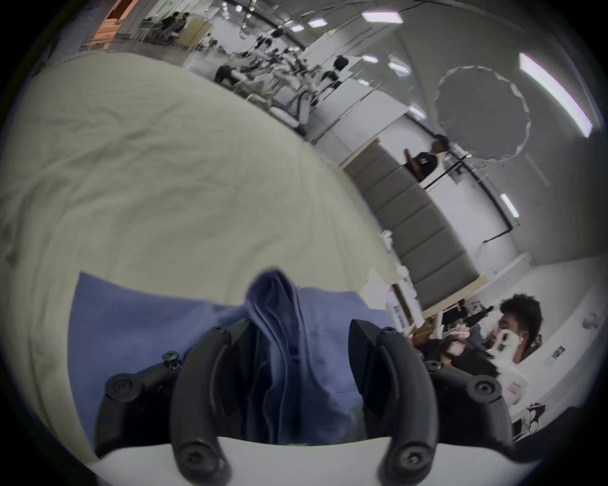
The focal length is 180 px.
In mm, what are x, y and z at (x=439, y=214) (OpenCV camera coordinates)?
(711, -153, 764)

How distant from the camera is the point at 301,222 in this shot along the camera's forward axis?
1.149 feet

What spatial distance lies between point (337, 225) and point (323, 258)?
0.579 ft

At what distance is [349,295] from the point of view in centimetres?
32.4

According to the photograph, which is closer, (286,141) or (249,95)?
(286,141)

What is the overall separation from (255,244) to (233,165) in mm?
166

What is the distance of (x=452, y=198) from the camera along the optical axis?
5045 millimetres

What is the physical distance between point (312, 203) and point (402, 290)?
49.0 cm

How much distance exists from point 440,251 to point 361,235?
50.6cm

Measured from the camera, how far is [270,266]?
8.92 inches

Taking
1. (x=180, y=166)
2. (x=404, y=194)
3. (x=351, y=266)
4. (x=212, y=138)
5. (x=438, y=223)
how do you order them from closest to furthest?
1. (x=180, y=166)
2. (x=212, y=138)
3. (x=351, y=266)
4. (x=438, y=223)
5. (x=404, y=194)

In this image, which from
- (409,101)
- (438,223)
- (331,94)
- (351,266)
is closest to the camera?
(351,266)

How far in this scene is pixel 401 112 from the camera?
6.541ft

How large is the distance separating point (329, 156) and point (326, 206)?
2813 mm

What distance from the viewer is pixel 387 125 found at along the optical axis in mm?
2161

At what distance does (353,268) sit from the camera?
16.23 inches

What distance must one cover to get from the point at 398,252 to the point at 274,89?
4.315m

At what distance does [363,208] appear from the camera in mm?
923

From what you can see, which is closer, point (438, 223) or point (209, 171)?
point (209, 171)

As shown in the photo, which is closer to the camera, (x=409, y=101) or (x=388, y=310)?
(x=388, y=310)

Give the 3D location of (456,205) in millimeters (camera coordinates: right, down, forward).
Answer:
(5540, -1382, 4918)

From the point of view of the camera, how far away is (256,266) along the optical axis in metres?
0.210

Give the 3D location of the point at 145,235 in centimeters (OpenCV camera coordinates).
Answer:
(-14.7, -0.8, 12.4)
